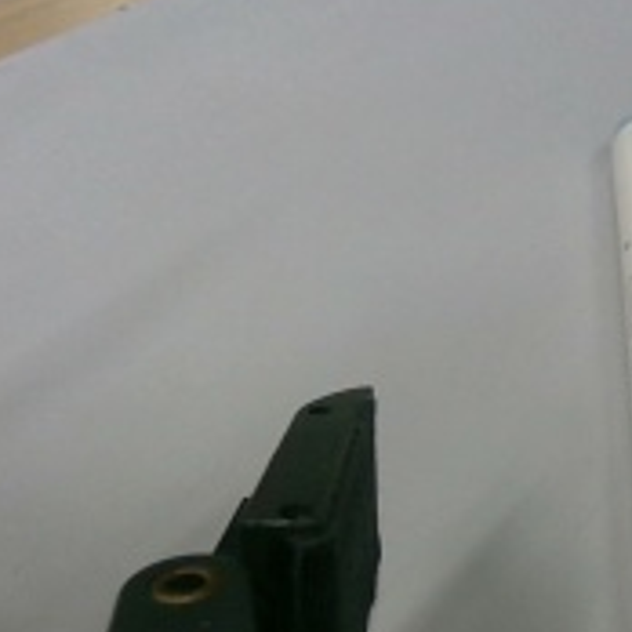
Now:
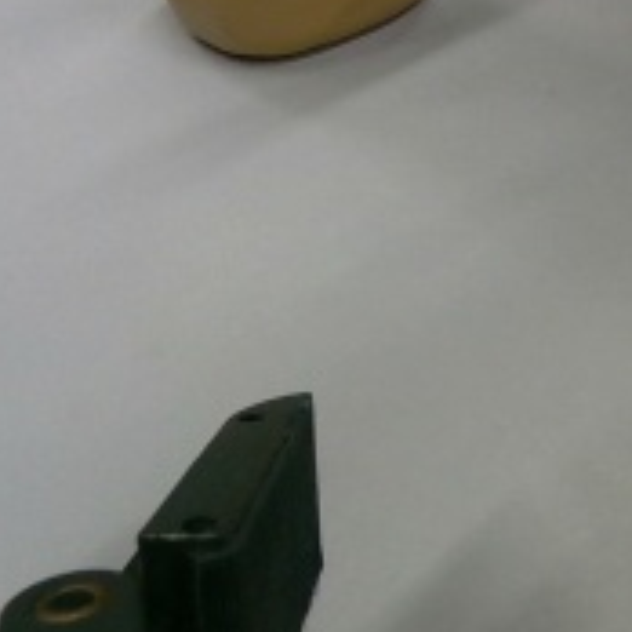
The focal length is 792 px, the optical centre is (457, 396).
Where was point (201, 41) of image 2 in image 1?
out of view
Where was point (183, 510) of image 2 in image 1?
on the gripper
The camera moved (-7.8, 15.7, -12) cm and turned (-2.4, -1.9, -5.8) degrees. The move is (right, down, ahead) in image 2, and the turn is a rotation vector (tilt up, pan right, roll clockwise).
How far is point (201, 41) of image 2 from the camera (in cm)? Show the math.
Same point in image 1: out of view, so can't triangulate
Estimated depth: about 23.5 cm
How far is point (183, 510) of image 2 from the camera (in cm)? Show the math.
Same point in image 1: it moves with the camera, so can't triangulate
Estimated depth: about 7.3 cm
